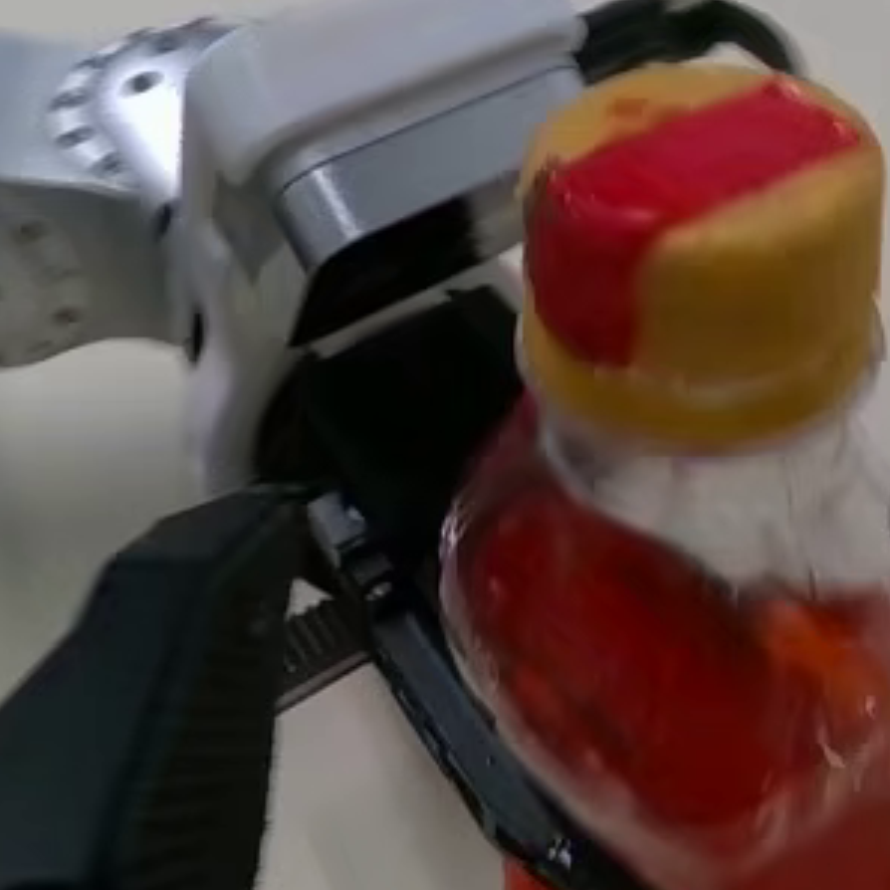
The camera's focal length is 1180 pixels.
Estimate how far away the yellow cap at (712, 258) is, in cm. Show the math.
Real span: about 2.7 cm
Edge pixels: (527, 258), (879, 258)
Span in pixels = 879 - 527 = 352 px
Distance = focal length * real span / span in pixels = 1180 * 2.7 / 352 = 9.1 cm
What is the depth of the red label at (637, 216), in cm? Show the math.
Real span: about 2.7 cm
Edge pixels: (537, 312), (780, 82)
Span in pixels = sqrt((780 - 537)^2 + (312 - 82)^2) = 335 px
Distance = focal length * real span / span in pixels = 1180 * 2.7 / 335 = 9.5 cm
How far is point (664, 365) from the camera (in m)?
0.09
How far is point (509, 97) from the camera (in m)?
0.14
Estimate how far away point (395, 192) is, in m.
0.14
